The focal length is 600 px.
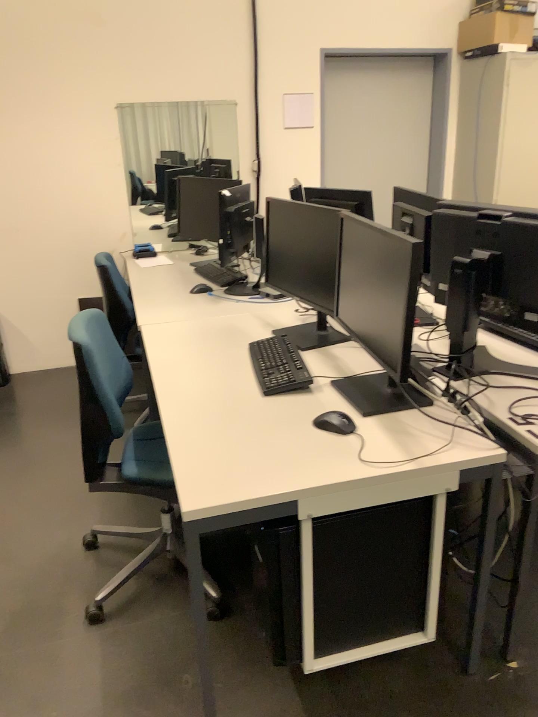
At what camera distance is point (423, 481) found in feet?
4.73

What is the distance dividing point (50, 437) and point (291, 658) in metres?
2.04

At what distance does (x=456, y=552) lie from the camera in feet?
5.66

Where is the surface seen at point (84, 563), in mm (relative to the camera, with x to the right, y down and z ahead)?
(-679, 785, 2203)

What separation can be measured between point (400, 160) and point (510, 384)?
311cm

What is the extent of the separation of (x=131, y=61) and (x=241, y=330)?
2190 millimetres

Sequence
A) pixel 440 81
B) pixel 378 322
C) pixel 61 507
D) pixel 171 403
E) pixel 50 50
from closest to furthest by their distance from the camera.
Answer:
pixel 378 322 < pixel 171 403 < pixel 61 507 < pixel 50 50 < pixel 440 81

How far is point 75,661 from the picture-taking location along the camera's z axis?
5.91 ft

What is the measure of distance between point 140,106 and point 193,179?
2.05 ft

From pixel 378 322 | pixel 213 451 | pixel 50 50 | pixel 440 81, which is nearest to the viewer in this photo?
pixel 213 451

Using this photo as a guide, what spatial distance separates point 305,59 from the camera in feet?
12.9

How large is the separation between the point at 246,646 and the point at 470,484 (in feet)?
2.84

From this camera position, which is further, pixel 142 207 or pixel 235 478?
pixel 142 207

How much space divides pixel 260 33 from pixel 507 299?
2823mm

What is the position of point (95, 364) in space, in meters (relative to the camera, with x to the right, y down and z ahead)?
(-0.58, 0.05, 2.02)

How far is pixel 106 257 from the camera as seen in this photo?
3.40 m

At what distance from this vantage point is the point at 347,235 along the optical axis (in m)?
1.79

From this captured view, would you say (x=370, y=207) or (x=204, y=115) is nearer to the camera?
(x=370, y=207)

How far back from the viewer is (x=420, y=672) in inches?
68.3

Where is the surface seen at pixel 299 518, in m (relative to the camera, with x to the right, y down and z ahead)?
(0.07, 0.39, 1.39)

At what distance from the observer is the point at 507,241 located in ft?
5.94

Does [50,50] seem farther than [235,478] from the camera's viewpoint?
Yes

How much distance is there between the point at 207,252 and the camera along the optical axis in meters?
3.86
